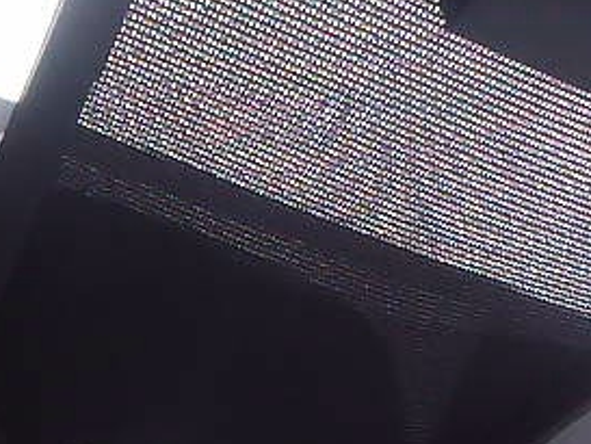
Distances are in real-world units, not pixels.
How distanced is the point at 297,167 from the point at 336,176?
2.3 centimetres

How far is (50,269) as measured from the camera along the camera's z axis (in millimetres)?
598

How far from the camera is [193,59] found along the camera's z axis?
502mm

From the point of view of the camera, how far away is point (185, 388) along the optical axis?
0.67 m

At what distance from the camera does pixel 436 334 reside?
0.65 meters

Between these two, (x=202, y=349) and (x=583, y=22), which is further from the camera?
(x=202, y=349)

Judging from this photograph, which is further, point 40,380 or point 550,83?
point 40,380

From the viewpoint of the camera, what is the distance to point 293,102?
1.702ft

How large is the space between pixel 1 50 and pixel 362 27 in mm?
272

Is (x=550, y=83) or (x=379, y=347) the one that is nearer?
(x=550, y=83)

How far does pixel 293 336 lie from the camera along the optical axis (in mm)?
641

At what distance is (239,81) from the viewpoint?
0.51 metres

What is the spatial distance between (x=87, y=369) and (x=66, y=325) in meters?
0.04

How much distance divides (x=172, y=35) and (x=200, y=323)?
0.21m

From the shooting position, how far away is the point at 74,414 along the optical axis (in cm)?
67.4

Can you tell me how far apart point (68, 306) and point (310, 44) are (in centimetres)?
24.3

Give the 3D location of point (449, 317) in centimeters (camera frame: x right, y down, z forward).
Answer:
(9.7, 6.0, 63.6)

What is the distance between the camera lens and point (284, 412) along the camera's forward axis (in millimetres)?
683

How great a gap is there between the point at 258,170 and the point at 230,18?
10.2cm

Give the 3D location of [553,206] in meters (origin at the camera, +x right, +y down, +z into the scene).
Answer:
(0.146, -0.009, 0.564)

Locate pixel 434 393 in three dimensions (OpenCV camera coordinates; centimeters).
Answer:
(9.3, 11.5, 68.0)
